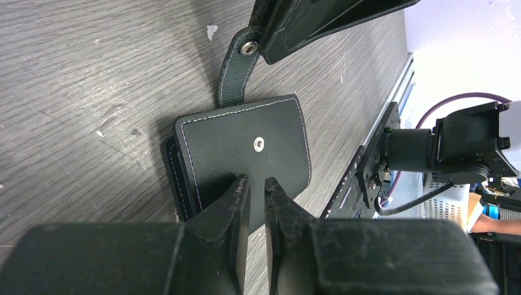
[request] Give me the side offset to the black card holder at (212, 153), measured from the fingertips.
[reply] 2.2 cm left, approximately.
